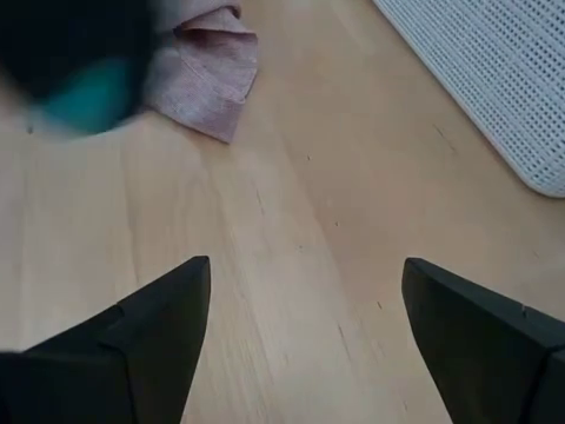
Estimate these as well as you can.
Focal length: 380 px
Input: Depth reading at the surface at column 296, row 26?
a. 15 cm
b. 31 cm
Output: b
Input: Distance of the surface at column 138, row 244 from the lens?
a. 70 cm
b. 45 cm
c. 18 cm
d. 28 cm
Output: c
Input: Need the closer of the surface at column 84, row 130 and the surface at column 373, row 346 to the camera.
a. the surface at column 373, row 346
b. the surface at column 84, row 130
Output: a
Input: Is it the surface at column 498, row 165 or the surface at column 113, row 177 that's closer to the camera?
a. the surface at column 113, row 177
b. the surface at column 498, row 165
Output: a
